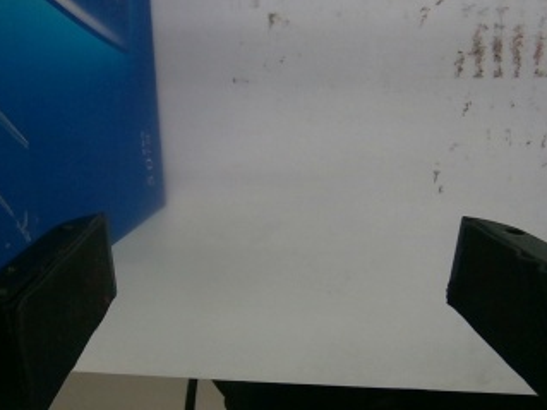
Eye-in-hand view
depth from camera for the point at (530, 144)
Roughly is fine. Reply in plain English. Somewhere near 25 cm.
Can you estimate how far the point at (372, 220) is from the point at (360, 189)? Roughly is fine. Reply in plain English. They're about 2 cm apart.
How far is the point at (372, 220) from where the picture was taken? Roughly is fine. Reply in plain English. Close to 26 cm.
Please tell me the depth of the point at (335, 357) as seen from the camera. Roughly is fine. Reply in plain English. I'd estimate 28 cm.
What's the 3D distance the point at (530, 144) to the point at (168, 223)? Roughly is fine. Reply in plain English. I get 24 cm.
